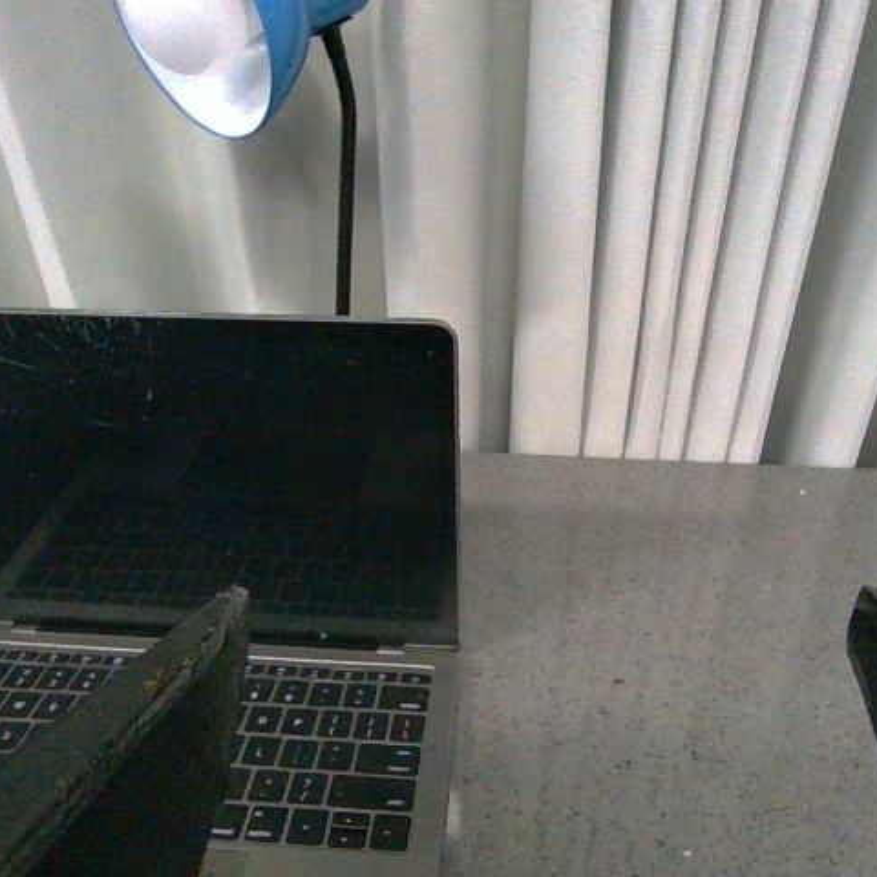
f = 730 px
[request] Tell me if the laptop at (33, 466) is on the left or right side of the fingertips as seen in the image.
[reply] left
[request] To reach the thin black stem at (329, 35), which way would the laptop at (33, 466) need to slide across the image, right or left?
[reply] right
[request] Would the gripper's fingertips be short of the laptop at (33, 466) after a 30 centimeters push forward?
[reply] no
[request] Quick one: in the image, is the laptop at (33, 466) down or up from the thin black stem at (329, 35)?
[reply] down
